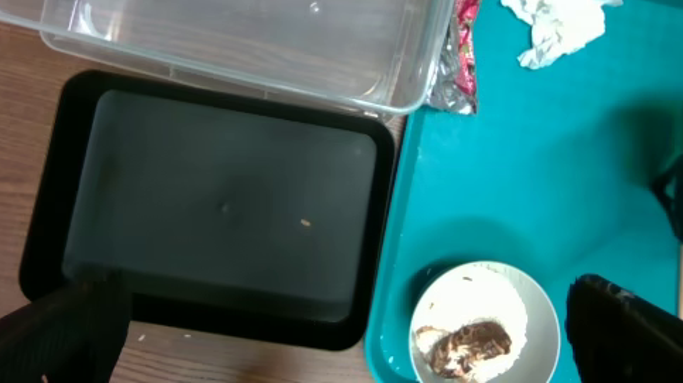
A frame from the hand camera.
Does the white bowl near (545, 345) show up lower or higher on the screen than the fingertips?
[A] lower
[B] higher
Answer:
A
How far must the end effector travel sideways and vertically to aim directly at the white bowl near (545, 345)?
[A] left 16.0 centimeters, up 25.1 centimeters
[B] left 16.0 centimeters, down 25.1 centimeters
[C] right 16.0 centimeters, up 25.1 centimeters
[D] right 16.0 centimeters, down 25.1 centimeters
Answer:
D
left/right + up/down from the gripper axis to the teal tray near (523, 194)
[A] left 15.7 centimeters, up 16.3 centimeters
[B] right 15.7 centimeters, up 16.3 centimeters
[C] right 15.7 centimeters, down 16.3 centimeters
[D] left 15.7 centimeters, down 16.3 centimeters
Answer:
C
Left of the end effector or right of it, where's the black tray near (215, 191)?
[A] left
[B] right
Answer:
A
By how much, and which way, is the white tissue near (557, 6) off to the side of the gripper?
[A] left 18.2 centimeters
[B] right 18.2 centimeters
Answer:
B
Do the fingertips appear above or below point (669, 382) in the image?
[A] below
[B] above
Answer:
B
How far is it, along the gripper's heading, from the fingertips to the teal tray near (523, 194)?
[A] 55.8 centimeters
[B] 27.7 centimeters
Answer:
B
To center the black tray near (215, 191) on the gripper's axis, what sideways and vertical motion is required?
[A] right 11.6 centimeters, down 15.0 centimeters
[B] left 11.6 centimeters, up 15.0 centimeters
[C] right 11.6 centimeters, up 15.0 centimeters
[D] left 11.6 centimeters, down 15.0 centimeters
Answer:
D
